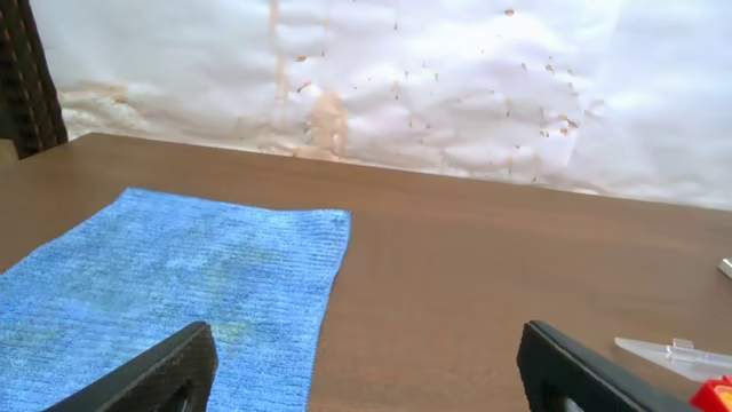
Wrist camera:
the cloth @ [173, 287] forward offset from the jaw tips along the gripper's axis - 18.6 centimeters
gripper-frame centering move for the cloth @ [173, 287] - 18.2 centimeters to the left, 14.2 centimeters down
